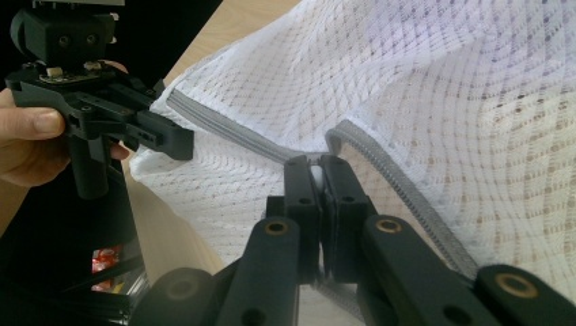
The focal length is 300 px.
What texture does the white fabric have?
Open mesh with small holes
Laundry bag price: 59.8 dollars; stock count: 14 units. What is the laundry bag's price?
59.8 dollars
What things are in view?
White mesh fabric, grey zipper, black grippers, a hand, a wooden surface
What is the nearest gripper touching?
The zipper on the white mesh fabric
Find the distance between the spot at pixel 203,133 and the camera. No need to be exact.
approx. 0.17 metres
